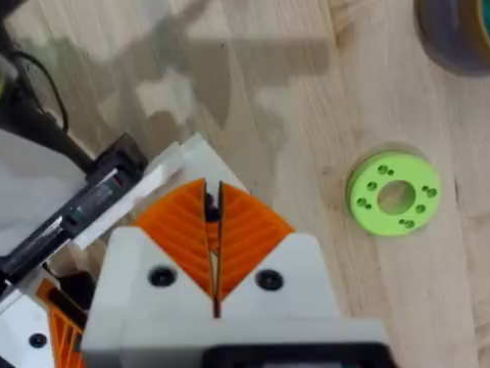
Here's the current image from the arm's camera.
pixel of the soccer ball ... Not visible.
